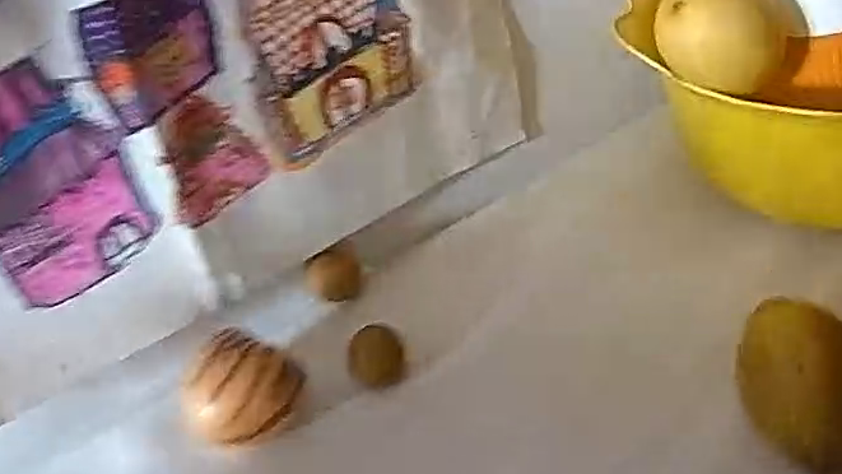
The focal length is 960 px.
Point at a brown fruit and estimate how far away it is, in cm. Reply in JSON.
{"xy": [245, 385], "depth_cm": 39.2}
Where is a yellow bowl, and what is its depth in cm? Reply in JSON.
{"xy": [804, 167], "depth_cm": 38.6}
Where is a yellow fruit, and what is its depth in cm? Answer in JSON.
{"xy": [804, 368], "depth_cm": 32.5}
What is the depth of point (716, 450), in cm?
36.3
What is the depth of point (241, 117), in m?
0.407
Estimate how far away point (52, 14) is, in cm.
33.9
